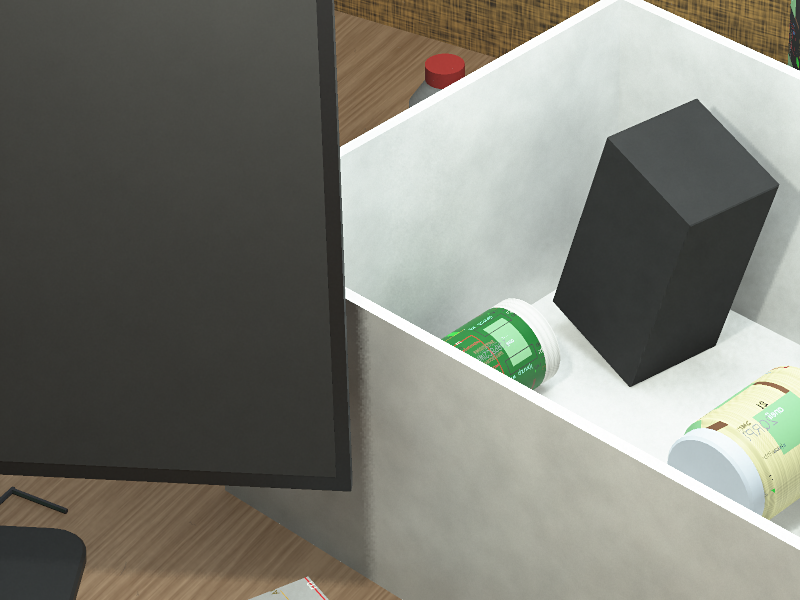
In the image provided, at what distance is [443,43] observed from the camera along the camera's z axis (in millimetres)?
2804

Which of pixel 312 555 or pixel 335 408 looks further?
pixel 312 555

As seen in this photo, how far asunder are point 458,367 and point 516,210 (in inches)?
14.76

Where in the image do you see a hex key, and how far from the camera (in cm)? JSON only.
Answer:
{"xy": [32, 499], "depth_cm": 232.2}

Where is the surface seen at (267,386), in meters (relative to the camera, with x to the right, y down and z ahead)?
(-0.081, 0.053, 2.087)

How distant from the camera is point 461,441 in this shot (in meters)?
2.108

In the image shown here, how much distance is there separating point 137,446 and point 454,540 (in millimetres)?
209

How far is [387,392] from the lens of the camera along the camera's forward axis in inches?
84.32

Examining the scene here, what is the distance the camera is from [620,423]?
2.376m

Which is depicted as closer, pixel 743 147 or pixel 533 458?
pixel 533 458

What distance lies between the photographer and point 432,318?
7.911 ft

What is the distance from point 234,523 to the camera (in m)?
2.300

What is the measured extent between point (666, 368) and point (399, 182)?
25.0 centimetres

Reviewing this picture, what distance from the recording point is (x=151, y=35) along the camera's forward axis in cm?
195.0

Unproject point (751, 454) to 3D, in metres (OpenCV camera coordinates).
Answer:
(0.229, 0.101, 2.230)

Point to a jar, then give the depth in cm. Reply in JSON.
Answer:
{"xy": [749, 445], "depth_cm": 223.1}

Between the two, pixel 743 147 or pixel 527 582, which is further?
pixel 743 147

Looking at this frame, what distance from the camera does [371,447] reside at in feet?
7.155

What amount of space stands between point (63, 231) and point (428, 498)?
11.84 inches
